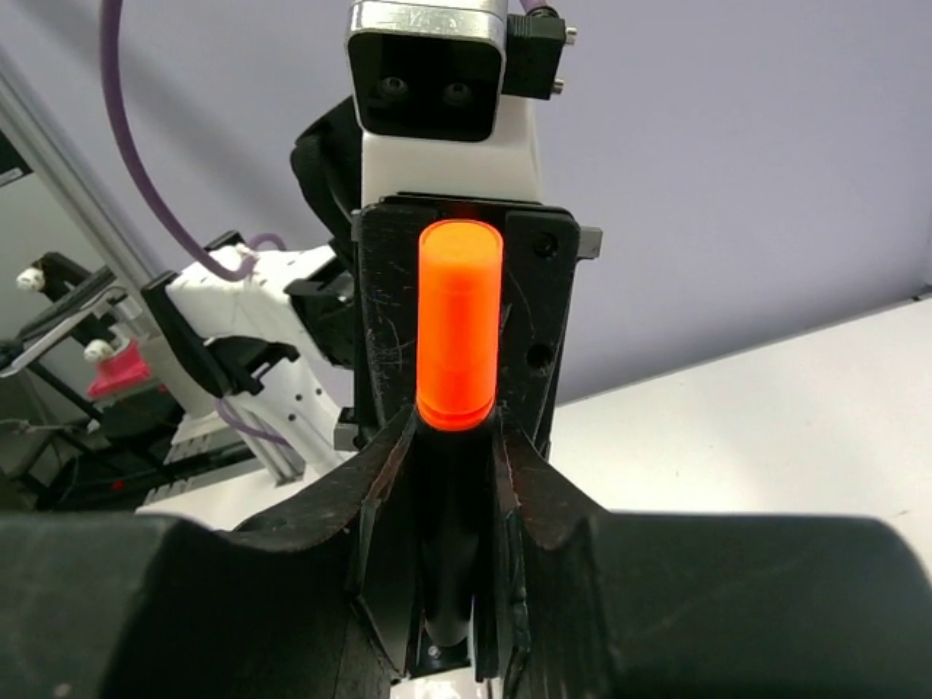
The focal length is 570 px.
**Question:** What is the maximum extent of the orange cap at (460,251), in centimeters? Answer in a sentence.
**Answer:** In the real world, the longest dimension of the orange cap at (460,251) is about 4.1 centimeters.

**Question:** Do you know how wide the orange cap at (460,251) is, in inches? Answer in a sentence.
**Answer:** Side to side, the width of the orange cap at (460,251) is about 0.6 inches.

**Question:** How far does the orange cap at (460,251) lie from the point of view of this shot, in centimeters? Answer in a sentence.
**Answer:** The distance from the camera to the orange cap at (460,251) is 10.1 centimeters.

